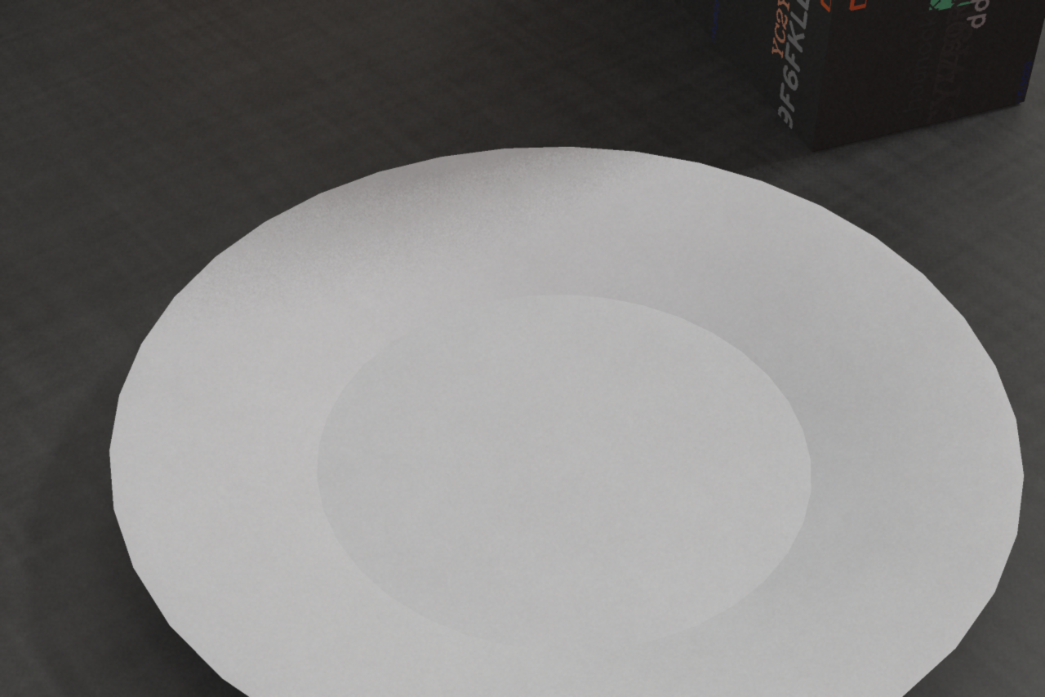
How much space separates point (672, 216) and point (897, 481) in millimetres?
83

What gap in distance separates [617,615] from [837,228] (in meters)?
0.105

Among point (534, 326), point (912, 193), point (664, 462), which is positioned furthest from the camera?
point (912, 193)

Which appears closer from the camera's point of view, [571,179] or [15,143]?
[571,179]

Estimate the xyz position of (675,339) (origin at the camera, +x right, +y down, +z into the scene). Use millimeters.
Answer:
(31, -2, 342)

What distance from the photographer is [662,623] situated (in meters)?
0.288

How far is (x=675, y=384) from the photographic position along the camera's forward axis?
33.2 centimetres

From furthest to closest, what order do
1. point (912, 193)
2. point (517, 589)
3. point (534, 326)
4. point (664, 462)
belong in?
point (912, 193)
point (534, 326)
point (664, 462)
point (517, 589)

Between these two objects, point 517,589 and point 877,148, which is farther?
point 877,148

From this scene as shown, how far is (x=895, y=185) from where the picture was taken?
388 mm

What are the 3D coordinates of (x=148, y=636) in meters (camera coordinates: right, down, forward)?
(-0.064, 0.049, 0.291)

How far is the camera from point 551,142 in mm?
400

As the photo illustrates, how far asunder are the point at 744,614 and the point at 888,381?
0.061 metres

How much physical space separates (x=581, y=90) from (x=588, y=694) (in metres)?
0.189

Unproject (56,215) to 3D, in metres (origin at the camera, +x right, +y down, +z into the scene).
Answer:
(-0.104, -0.030, 0.378)

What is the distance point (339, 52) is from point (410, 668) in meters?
0.203

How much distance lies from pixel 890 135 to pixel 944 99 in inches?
0.59

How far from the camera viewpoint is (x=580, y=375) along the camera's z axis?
33.4 centimetres

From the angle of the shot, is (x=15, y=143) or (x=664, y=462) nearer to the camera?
(x=664, y=462)

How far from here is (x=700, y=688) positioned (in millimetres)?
269

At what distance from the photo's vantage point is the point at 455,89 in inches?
16.39

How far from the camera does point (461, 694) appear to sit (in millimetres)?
268

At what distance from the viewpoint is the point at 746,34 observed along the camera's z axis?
41.3 cm
